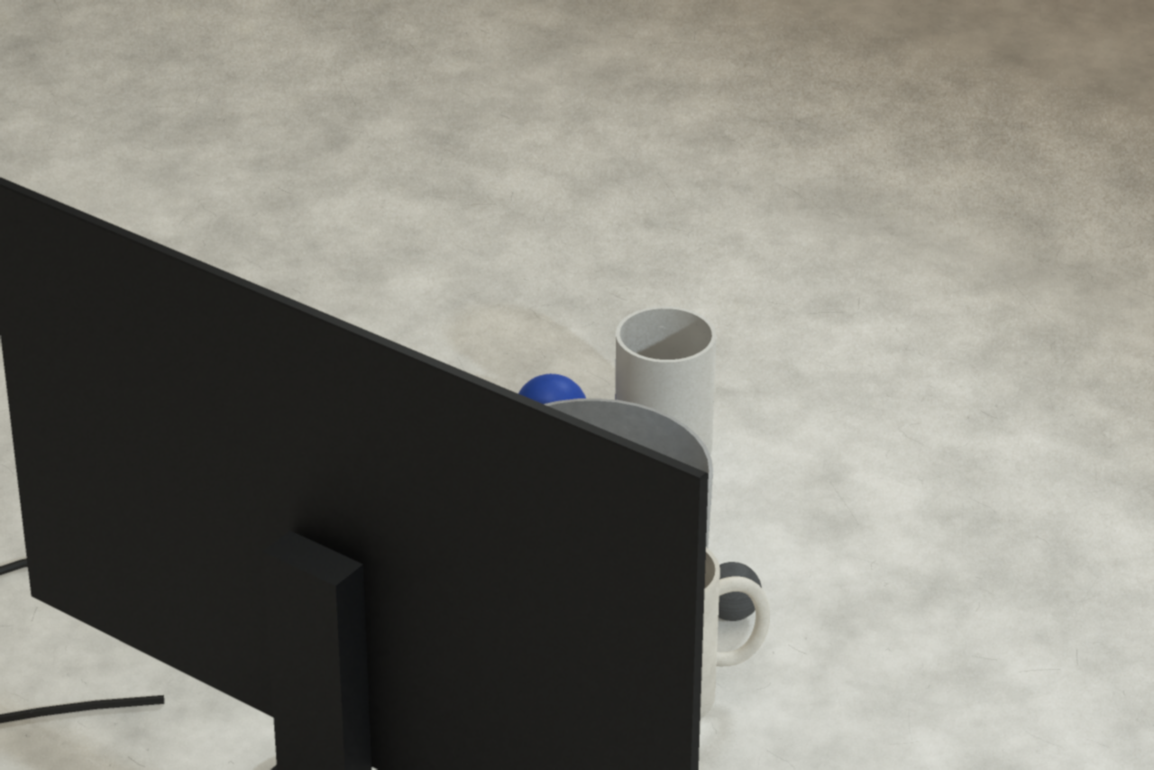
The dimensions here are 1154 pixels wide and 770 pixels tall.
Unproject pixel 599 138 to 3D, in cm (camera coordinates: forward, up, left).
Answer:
(282.7, 21.6, -1.9)

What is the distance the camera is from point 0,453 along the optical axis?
7.999 feet

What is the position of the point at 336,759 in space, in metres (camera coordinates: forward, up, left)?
(1.938, -0.225, 0.144)

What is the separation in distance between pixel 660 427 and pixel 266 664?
44.9 cm

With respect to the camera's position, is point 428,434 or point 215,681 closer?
point 428,434

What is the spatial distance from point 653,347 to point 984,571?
30.8 cm

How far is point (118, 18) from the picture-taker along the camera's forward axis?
3004mm

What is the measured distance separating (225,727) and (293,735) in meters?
0.239

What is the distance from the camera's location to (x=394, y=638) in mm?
1892

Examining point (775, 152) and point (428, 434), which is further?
point (775, 152)

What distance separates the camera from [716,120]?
9.362 ft

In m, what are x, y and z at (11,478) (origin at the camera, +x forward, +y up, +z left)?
(2.413, -0.070, 0.423)

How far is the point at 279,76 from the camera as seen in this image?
2.916 metres

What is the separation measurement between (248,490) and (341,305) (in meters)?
0.710

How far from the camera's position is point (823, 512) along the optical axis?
2382 mm

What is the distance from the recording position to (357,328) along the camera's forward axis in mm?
1789

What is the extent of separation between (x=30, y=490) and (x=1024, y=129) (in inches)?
44.39

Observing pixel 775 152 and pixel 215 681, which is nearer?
pixel 215 681

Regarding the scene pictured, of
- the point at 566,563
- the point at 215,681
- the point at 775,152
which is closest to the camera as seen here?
the point at 566,563

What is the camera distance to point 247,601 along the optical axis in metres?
1.962

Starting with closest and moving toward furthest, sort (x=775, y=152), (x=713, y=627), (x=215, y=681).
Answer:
(x=215, y=681), (x=713, y=627), (x=775, y=152)

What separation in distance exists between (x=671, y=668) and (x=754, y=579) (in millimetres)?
506

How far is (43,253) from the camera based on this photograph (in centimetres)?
191.9
